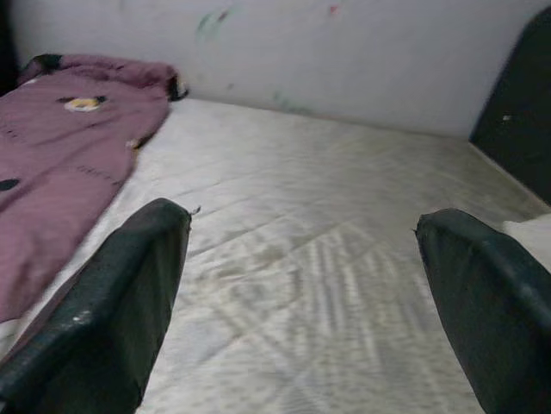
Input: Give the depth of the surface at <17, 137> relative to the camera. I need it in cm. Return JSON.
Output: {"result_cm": 86.4}
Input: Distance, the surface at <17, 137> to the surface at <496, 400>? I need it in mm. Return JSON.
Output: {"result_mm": 1062}
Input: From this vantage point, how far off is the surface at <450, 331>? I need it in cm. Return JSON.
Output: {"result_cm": 8.8}
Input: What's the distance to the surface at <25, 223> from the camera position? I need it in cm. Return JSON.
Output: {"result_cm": 61.1}
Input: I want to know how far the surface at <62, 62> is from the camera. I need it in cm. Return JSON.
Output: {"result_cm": 123.9}
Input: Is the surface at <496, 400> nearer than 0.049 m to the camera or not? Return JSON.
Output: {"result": false}
